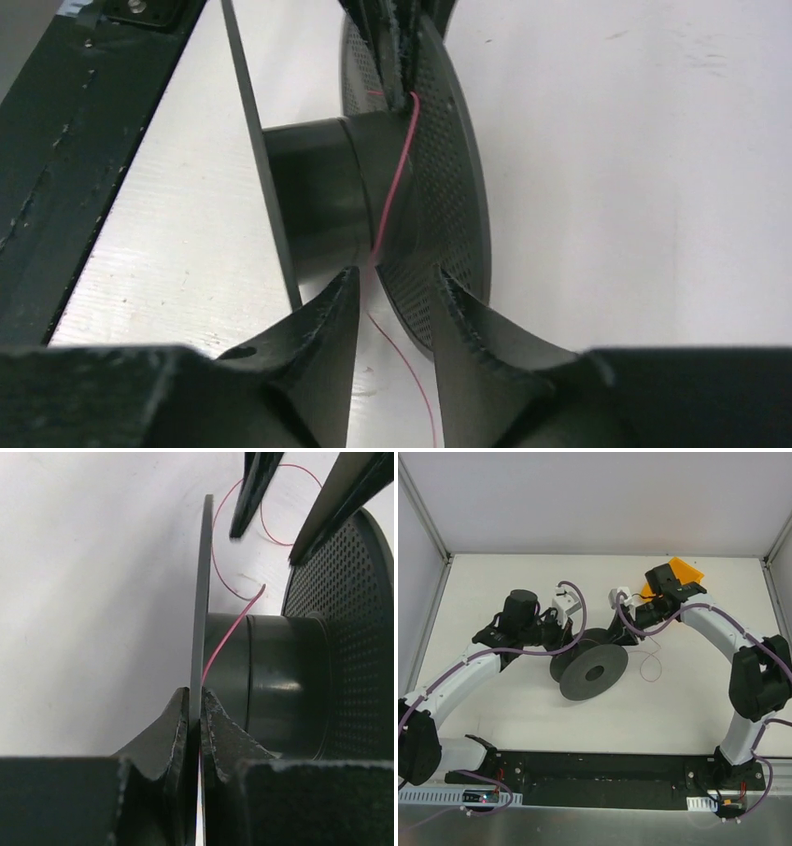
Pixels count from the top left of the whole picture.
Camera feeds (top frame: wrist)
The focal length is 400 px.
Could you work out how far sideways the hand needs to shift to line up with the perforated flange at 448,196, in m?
0.020 m to the right
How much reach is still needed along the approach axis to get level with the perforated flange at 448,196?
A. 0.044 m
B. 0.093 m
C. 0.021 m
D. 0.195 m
C.
